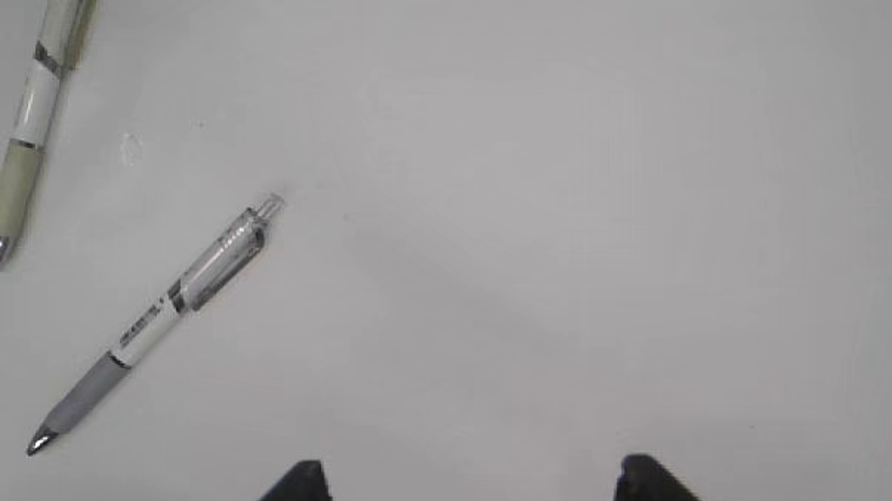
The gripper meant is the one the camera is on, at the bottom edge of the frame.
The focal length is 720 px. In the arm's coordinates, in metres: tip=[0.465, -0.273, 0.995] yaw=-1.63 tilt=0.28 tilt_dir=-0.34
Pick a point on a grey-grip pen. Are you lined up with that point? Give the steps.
Grey-grip pen: pixel (156, 322)
Where the gripper would land: (424, 311)
Offset right in the picture ≈ -0.113 m
Offset up in the picture ≈ -0.002 m
Picture right, in the arm's axes = (cos(yaw), sin(yaw)) = (cos(-1.63), sin(-1.63)) = (-0.059, -0.998)
Picture up, in the arm's axes = (-sin(yaw), cos(yaw)) = (0.998, -0.059)
Move = offset right × picture right + offset up × picture up = -0.113 × (-0.059, -0.998) + (-0.002) × (0.998, -0.059) = (0.005, 0.113) m
Target = tip + move = (0.465, -0.273) + (0.005, 0.113) = (0.470, -0.160) m
Distance to move = √(0.005² + 0.113²) = 0.113 m
Lined up (within 0.02 m)? 0.113 ≥ 0.02, so no
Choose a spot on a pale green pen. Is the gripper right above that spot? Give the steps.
Pale green pen: pixel (37, 104)
Where the gripper would land: (424, 311)
Offset right in the picture ≈ -0.155 m
Offset up in the picture ≈ 0.088 m
Picture right, in the arm's axes = (cos(yaw), sin(yaw)) = (cos(-1.63), sin(-1.63)) = (-0.059, -0.998)
Picture up, in the arm's axes = (-sin(yaw), cos(yaw)) = (0.998, -0.059)
Move = offset right × picture right + offset up × picture up = -0.155 × (-0.059, -0.998) + 0.088 × (0.998, -0.059) = (0.097, 0.149) m
Target = tip + move = (0.465, -0.273) + (0.097, 0.149) = (0.562, -0.124) m
Distance to move = √(0.097² + 0.149²) = 0.178 m
Lined up (within 0.02 m)? 0.178 ≥ 0.02, so no
